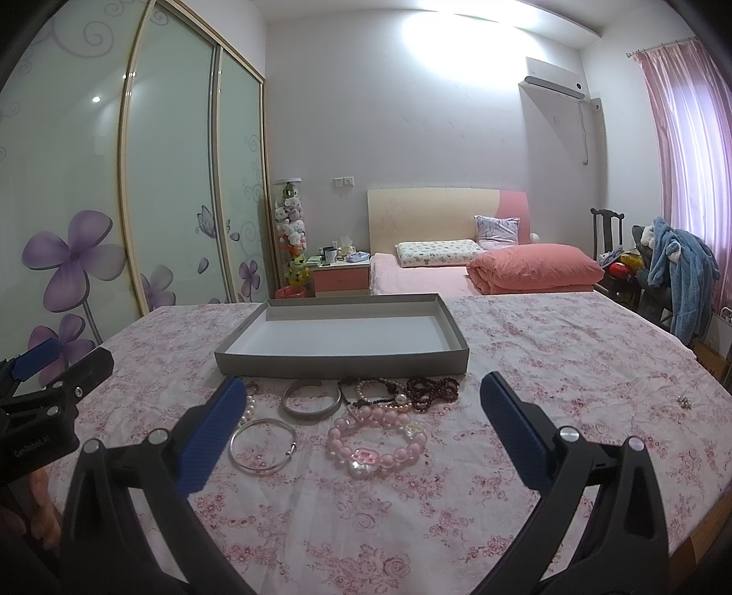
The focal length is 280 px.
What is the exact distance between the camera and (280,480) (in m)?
0.19

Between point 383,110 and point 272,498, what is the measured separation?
2.64 meters

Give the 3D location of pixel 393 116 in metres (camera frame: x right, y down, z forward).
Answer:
(0.255, -1.603, 2.090)

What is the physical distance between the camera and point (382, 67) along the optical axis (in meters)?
1.92

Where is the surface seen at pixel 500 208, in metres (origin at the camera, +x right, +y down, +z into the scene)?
(1.217, -0.805, 2.229)

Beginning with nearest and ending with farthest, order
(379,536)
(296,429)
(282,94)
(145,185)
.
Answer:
(379,536) < (296,429) < (145,185) < (282,94)

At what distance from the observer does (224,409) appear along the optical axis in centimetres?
8.6

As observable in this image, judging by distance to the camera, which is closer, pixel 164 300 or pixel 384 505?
pixel 384 505

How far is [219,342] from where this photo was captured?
1.442 feet

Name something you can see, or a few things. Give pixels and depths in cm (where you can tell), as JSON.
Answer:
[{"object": "nightstand", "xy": [341, 275], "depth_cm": 219.9}, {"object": "blue garment", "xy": [682, 270]}, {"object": "wide silver bangle", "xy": [312, 402]}, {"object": "floral tablecloth", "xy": [548, 348], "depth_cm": 35.0}, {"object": "shallow grey box", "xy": [341, 362], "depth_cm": 32.2}, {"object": "thin silver bangle", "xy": [263, 443]}]

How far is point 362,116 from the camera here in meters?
2.10

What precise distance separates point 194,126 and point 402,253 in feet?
5.53

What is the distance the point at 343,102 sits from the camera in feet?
6.76

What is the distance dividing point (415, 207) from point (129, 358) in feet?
7.46

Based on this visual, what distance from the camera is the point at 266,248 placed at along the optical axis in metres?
2.34

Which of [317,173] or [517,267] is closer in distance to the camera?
[517,267]

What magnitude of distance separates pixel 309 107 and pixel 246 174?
2.887 ft

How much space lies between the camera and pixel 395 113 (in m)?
2.08
